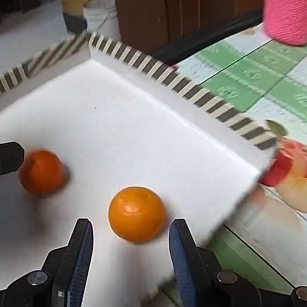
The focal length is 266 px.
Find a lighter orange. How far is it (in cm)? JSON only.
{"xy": [137, 214], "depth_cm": 14.6}
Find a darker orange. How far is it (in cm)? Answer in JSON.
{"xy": [40, 171], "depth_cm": 17.4}
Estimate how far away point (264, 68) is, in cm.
27.3
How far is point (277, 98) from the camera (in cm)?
23.8
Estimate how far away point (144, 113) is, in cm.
22.9
